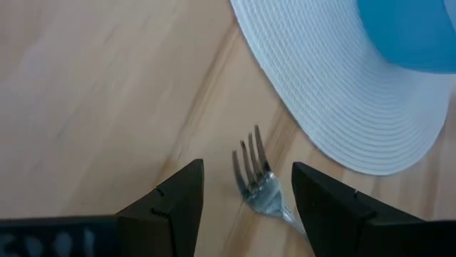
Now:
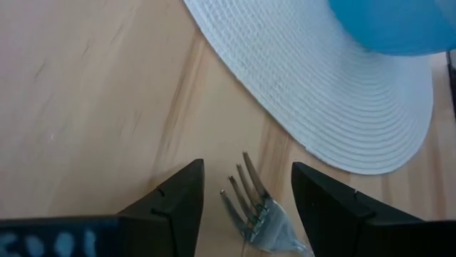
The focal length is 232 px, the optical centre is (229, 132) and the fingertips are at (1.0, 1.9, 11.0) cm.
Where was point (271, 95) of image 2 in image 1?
[288, 86]
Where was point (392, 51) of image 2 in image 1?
[408, 65]
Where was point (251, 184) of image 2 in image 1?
[256, 154]
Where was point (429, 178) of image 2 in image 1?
[423, 189]
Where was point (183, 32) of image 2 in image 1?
[222, 20]
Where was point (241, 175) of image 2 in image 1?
[250, 144]
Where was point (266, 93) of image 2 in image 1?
[283, 83]
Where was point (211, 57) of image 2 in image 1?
[242, 44]
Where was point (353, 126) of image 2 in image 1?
[357, 127]
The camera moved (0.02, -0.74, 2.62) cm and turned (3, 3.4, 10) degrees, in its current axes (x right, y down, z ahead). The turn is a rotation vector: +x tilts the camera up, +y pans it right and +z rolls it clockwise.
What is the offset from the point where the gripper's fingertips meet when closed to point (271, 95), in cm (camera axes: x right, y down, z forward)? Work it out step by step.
Match in image 1: (288, 86)
Lens distortion: small
Without the rotation = (288, 86) rotated by (-3, -3.4, -10) degrees = (266, 91)
Disparity in x = 266 - 271 = -5 px, too small to triangulate
Estimated depth ≈ 15.2 cm
Right of the camera = (x - centre x) * depth / focal length = (271 - 229) * 15.2 / 232 = 2.8 cm
Down from the camera = (y - centre y) * depth / focal length = (95 - 132) * 15.2 / 232 = -2.4 cm
Offset = (right, down, depth) - fingertips = (2.8, -2.4, 15.2) - (1.0, 1.9, 11.0) = (1.8, -4.3, 4.2) cm
Would the fingertips close on that exact spot? no
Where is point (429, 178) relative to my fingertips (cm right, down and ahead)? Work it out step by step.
Match in image 1: (423, 189)
Lens distortion: small
Without the rotation = (423, 189) rotated by (-3, -3.4, -10) degrees = (410, 167)
Disparity in x = 410 - 429 = -19 px
Pixels from centre = 410 - 229 = 181 px
Depth = (focal length * move right - pixels from centre * move ahead) / disparity = (232 * 0.02 - 181 * 2.62) / (-19) = (4.64 - 474.22) / (-19) = -469.58 / (-19) = 24.7 cm
Right of the camera ≈ 21.6 cm
Down from the camera ≈ 5.0 cm
Offset = (right, down, depth) - fingertips = (21.6, 5.0, 24.7) - (1.0, 1.9, 11.0) = (20.6, 3.1, 13.7) cm
Would the fingertips close on that exact spot? no
